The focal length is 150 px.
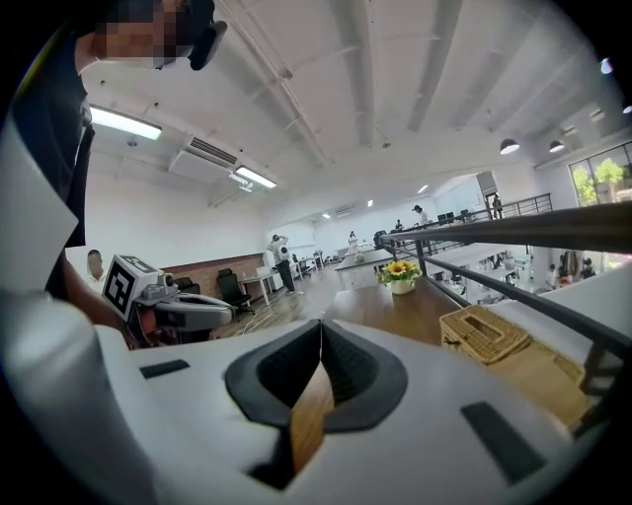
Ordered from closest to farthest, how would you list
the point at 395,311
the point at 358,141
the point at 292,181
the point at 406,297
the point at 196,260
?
1. the point at 395,311
2. the point at 406,297
3. the point at 196,260
4. the point at 358,141
5. the point at 292,181

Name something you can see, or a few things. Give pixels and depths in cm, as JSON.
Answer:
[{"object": "yellow flower pot", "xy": [400, 275], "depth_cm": 67.3}]

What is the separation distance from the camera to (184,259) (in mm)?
2334

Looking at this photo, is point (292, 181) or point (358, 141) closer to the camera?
point (358, 141)

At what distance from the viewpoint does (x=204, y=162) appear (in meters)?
1.741

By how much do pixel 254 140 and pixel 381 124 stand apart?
9.726 ft

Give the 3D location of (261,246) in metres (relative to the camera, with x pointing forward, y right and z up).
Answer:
(4.749, -1.974, 0.027)

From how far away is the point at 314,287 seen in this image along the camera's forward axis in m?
4.295

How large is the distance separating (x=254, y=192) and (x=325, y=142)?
2.460 metres

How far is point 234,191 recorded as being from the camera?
3.108 m

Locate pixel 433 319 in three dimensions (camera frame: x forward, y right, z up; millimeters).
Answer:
(424, 405, -260)

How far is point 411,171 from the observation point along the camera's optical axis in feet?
11.154

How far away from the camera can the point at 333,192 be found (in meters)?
4.094

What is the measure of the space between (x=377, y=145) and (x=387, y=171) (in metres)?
0.818

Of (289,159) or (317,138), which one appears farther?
(289,159)

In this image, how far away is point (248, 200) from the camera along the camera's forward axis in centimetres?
434.2

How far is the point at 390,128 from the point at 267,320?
5.302m

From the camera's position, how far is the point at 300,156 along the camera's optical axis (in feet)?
11.178
